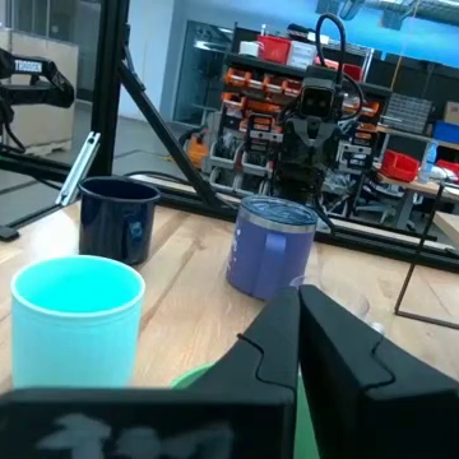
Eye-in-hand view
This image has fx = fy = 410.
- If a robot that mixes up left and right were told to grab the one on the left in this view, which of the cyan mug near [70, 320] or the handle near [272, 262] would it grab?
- The handle
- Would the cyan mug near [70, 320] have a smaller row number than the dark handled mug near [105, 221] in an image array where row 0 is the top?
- No
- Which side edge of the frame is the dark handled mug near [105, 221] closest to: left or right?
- Left
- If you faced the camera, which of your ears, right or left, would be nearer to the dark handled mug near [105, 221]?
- Right
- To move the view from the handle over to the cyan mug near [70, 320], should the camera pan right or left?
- Left
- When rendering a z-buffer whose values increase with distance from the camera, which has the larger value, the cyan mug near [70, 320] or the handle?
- The handle
